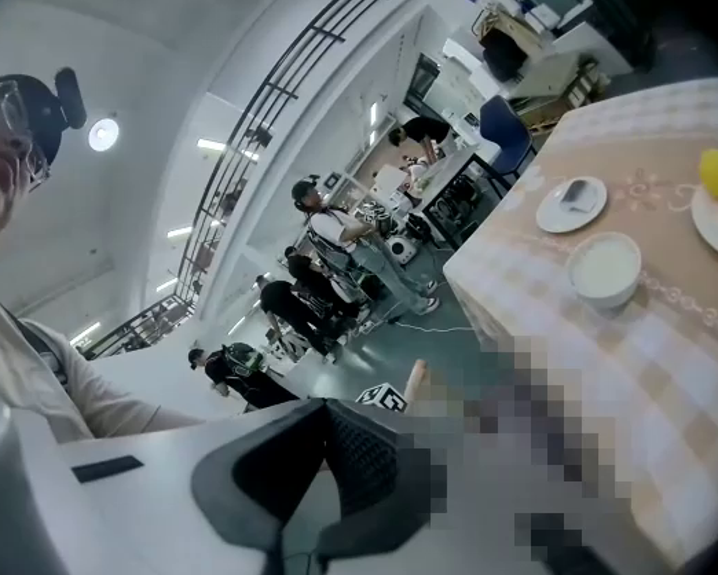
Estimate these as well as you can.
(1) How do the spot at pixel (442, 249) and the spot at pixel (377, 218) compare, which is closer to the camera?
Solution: The spot at pixel (442, 249).
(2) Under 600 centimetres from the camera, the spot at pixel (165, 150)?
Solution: Yep.
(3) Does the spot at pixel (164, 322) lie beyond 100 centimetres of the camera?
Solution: Yep.
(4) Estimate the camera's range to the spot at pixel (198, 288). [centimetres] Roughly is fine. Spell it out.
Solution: Three hundred ninety-six centimetres.
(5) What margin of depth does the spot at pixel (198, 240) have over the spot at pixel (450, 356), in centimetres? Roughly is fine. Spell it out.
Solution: Two hundred sixteen centimetres.
